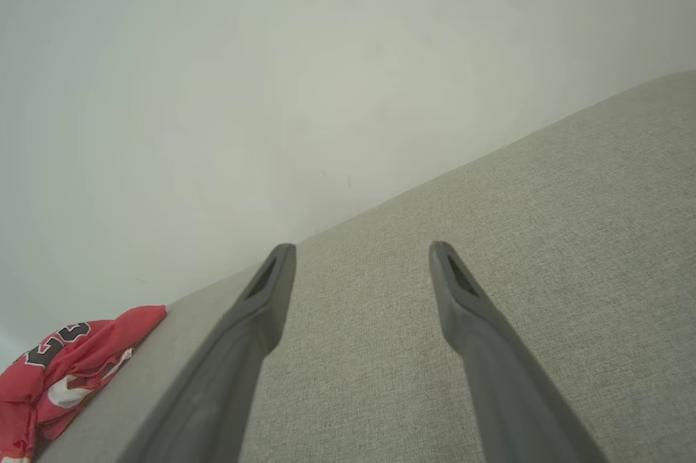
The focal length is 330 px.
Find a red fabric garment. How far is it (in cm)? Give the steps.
Pixel: (35, 399)
Edge pixels: (40, 344), (91, 395)
Size in pixels = sqrt((91 - 40)**2 + (395 - 344)**2) = 72 px
Real size ~ 9.2 cm
Depth = focal length * real size / size in pixels = 330 * 9.2 / 72 = 42.2 cm
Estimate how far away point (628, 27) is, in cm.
49.1
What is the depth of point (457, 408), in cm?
19.4
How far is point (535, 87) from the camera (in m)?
0.54
